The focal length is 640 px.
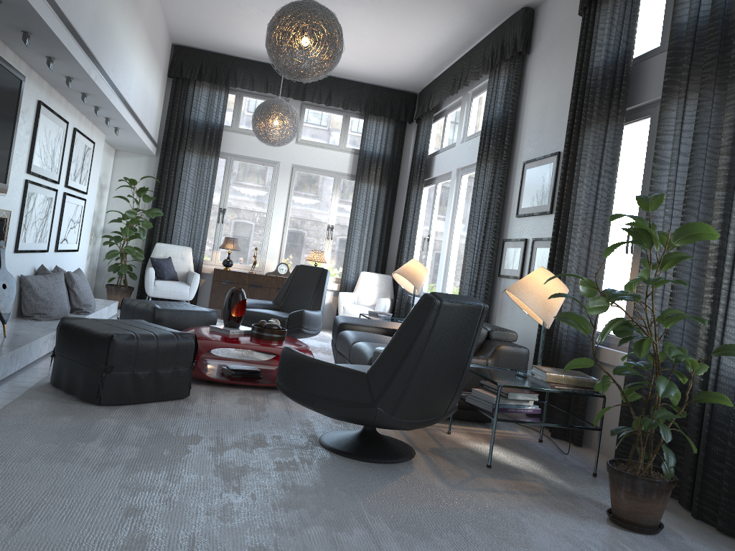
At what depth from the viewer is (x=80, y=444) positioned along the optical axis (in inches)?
102

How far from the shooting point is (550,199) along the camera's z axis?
186 inches

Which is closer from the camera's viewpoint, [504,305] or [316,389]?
[316,389]

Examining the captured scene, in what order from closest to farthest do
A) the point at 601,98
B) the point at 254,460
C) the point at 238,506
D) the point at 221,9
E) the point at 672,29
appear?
the point at 238,506 → the point at 254,460 → the point at 672,29 → the point at 601,98 → the point at 221,9

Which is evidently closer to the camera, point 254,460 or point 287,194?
point 254,460

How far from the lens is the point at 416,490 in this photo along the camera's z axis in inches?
103

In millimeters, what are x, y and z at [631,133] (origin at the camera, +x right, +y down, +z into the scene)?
(1648, -726, 3974)

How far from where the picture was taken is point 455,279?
21.8ft

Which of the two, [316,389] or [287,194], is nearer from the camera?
[316,389]

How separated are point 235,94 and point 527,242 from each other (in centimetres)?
477

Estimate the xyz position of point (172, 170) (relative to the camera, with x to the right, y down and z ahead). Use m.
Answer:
(-2.42, -0.99, 7.89)

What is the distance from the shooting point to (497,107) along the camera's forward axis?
576cm

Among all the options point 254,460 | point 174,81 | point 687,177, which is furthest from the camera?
point 174,81

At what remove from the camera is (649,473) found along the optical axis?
101 inches

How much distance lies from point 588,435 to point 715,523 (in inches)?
46.7

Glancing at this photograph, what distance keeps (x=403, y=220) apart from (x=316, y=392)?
563 centimetres

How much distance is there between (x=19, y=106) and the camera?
3789mm

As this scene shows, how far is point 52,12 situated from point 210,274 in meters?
5.08

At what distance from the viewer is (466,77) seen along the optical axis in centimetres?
660

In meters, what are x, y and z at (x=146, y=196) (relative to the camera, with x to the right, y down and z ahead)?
(-2.54, -0.61, 7.31)

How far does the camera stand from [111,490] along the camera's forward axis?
218 centimetres

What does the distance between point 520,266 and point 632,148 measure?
142 centimetres

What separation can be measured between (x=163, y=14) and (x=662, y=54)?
528 centimetres
